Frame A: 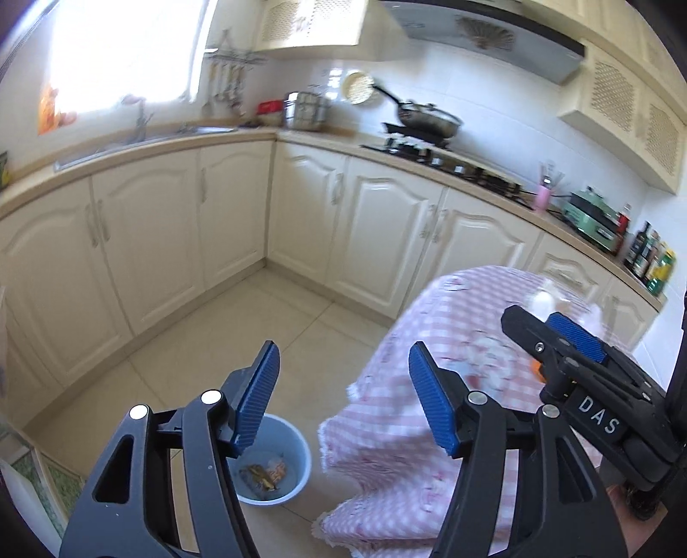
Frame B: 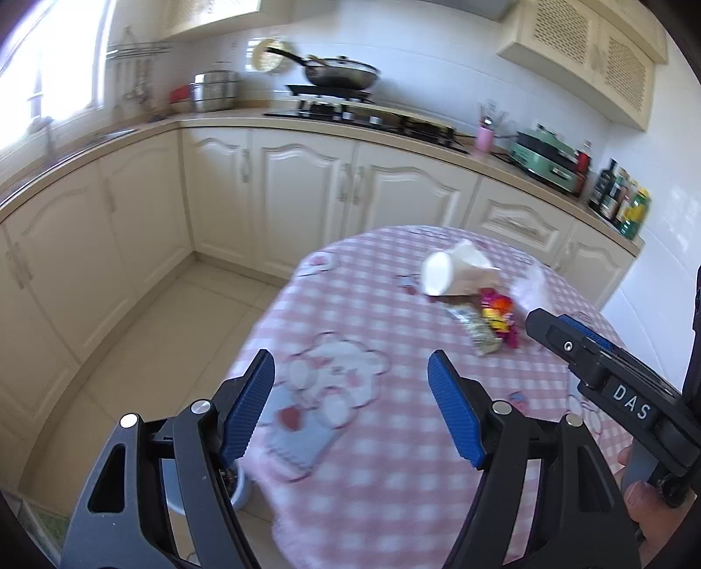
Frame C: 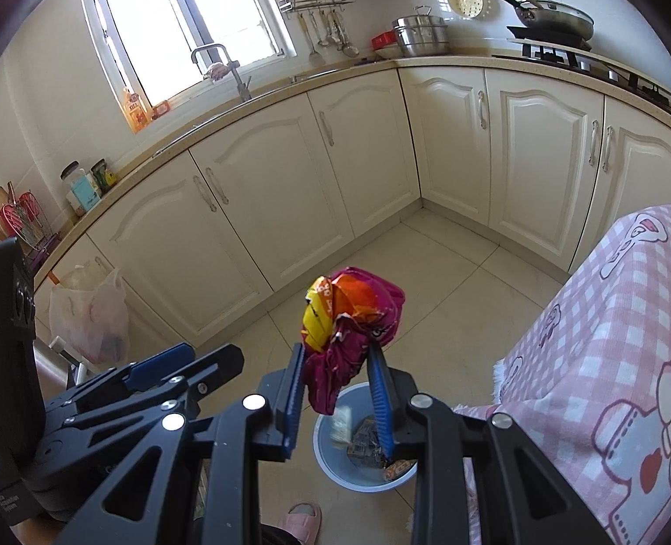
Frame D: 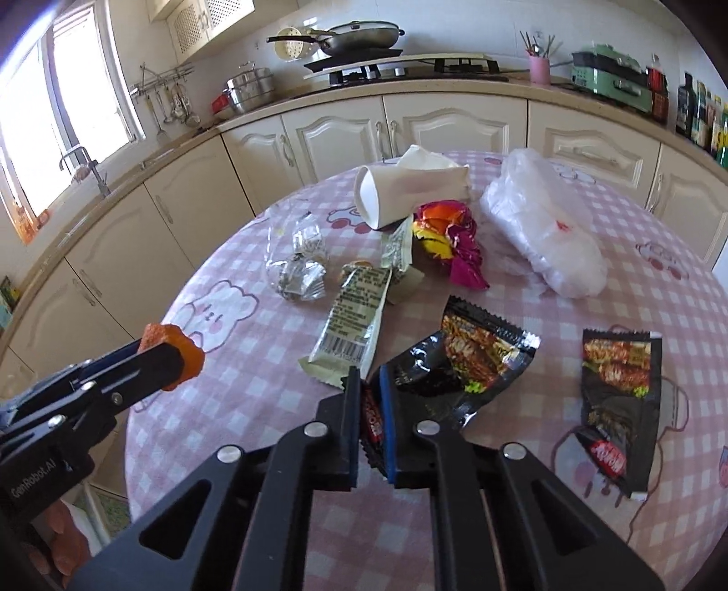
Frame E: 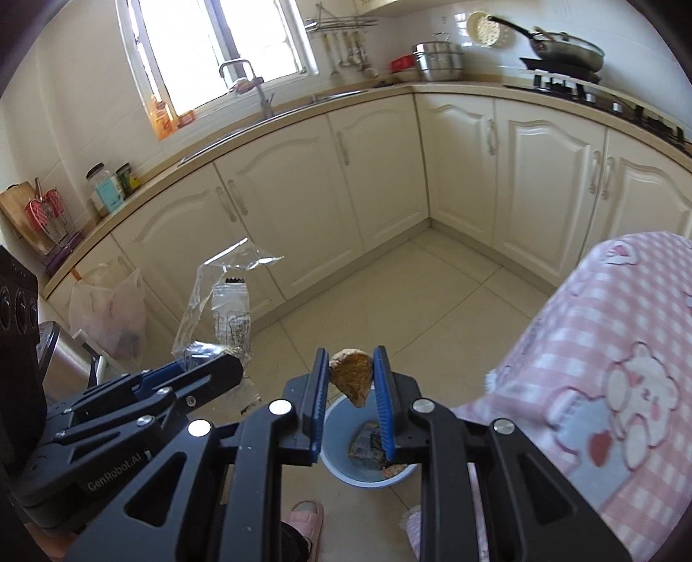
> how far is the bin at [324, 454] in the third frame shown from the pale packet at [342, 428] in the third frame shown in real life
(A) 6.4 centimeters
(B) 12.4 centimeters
(B)
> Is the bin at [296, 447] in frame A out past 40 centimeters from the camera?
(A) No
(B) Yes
(B)
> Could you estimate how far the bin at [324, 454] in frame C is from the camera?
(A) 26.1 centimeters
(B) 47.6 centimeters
(B)
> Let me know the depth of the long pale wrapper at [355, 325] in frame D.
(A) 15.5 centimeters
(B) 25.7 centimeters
(A)
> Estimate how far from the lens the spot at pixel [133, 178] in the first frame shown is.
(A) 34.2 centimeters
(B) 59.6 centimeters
(B)
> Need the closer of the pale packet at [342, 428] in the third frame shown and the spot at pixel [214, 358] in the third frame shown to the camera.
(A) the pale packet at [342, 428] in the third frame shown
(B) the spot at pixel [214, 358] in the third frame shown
(B)
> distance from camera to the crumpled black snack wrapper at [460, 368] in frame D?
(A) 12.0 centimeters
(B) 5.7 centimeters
(A)
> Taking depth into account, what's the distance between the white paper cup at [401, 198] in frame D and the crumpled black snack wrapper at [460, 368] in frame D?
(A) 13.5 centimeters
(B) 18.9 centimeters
(A)
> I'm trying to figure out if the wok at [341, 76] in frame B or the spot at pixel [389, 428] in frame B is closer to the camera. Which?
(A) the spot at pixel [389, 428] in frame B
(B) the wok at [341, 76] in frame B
(A)
